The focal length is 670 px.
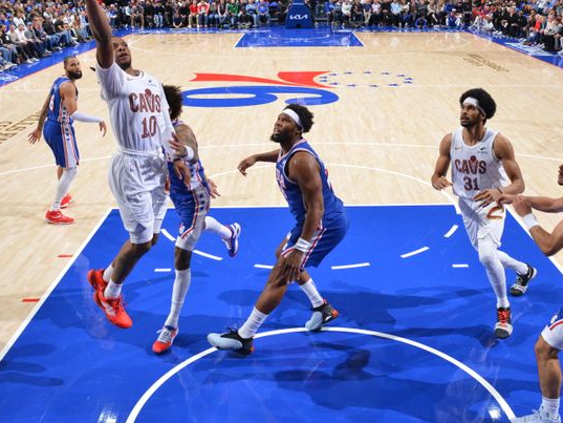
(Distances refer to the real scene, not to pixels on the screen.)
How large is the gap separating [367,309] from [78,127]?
24.5 feet

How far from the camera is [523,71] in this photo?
15895 mm

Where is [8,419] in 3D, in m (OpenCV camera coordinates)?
(-1.55, 1.18, 3.91)

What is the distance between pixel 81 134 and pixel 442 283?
23.1 feet

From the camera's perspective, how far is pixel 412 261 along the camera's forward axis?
19.1 feet

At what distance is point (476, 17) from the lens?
88.0ft

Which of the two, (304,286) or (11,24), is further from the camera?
(11,24)

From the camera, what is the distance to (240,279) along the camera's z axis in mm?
5568

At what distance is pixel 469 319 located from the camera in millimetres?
4865

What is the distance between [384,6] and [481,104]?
24314mm

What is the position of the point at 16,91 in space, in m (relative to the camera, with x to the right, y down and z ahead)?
(-5.47, -2.47, 13.98)

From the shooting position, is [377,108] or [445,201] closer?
[445,201]

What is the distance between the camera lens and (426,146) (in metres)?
9.42

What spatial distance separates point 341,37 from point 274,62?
6.86 metres

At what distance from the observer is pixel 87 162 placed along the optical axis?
29.5 ft

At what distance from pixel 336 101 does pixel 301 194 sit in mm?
8486

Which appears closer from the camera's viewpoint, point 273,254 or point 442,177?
point 442,177

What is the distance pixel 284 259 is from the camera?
4168 mm

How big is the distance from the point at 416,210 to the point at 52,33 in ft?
55.5

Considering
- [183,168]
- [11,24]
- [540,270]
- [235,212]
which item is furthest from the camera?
[11,24]

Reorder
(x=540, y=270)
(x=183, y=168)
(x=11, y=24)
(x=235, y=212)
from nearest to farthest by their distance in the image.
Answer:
1. (x=183, y=168)
2. (x=540, y=270)
3. (x=235, y=212)
4. (x=11, y=24)

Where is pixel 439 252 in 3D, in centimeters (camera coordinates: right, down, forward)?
(144, 37, 599)

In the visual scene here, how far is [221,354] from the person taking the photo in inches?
178
